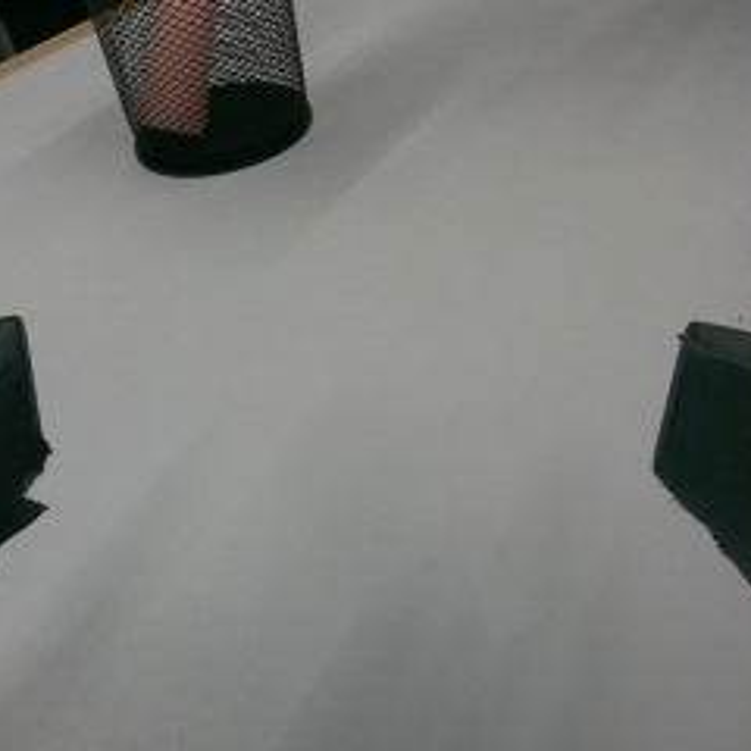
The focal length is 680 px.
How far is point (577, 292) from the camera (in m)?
0.20
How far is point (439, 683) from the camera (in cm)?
12.8
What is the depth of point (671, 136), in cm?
25.6
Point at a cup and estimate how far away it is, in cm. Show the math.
Location: (208, 79)
Edges: (121, 93), (300, 63)
Size in pixels = sqrt((300 - 121)^2 + (93 - 63)^2) = 181 px
Real size ≈ 7.6 cm
Depth = focal length * real size / size in pixels = 680 * 7.6 / 181 = 28.6 cm
